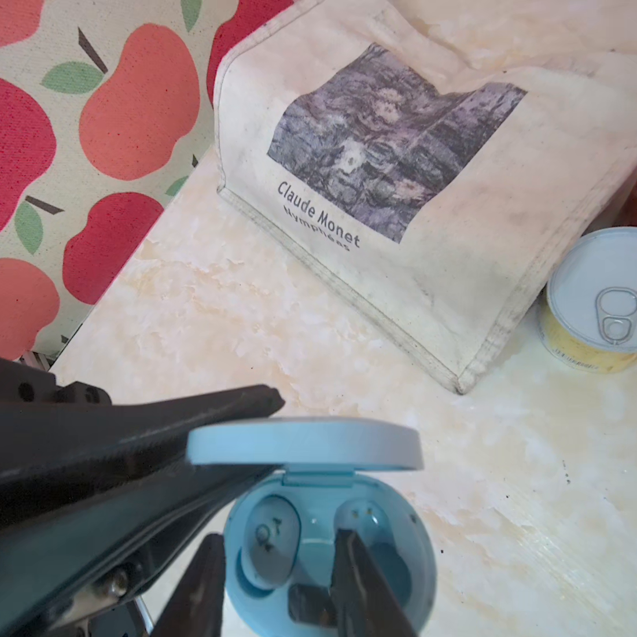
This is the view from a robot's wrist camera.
| horizontal and vertical TCP correction for the light blue charging case at pixel (262, 536) | left 0.1 in, up 0.3 in |
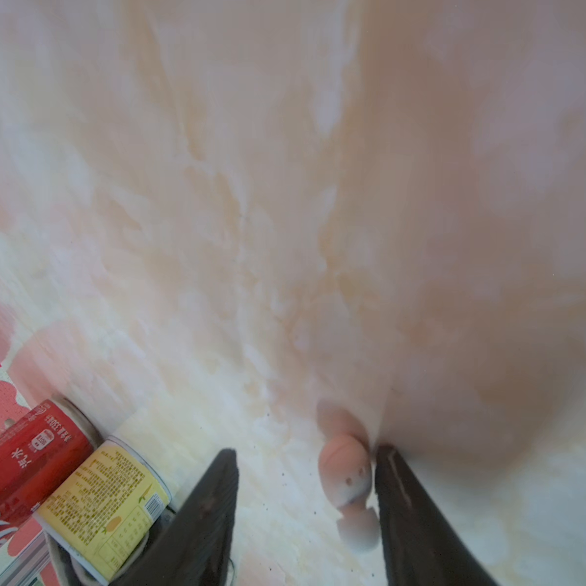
| horizontal and vertical TCP correction for the yellow can at pixel (100, 513) | left 5.7 in, down 6.0 in |
